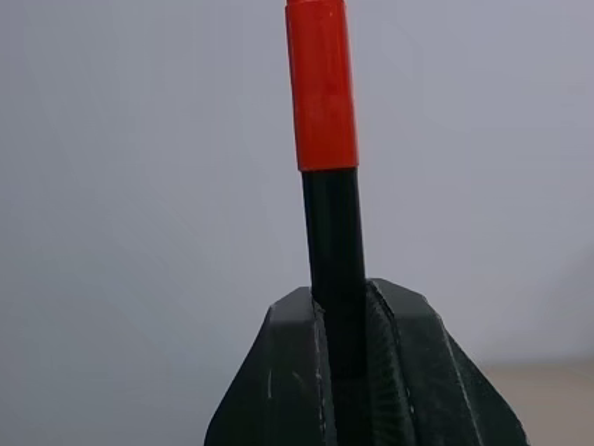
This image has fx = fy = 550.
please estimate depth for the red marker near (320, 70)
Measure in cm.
About 9.3 centimeters.
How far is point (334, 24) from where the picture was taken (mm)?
About 93 millimeters.
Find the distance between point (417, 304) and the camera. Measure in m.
About 0.084 meters.
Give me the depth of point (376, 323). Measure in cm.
About 8.3 centimeters.
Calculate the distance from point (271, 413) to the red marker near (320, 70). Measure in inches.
About 2.2 inches.
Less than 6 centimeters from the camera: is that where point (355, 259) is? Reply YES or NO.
NO.
